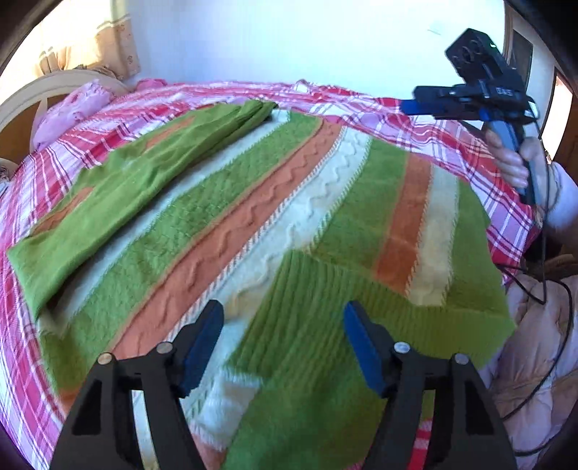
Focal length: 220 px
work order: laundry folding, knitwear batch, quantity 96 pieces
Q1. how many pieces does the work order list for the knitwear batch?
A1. the work order lists 96 pieces.

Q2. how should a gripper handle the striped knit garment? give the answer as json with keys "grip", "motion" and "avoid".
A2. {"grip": "pinch a full fold of the fabric gently", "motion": "lift slowly and fold it over smoothly", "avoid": "snagging or stretching the knit"}

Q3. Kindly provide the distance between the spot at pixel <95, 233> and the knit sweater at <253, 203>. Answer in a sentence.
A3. The straight-line distance between the spot at pixel <95, 233> and the knit sweater at <253, 203> is 0.153 metres.

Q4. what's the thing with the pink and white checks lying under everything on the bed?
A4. it's a plaid blanket or bed cover.

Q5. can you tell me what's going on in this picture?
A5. a striped green, brown and white knit garment is laid out on a plaid-covered bed, with black gripper fingers in the foreground and a person's hand holding another gripper at the right.

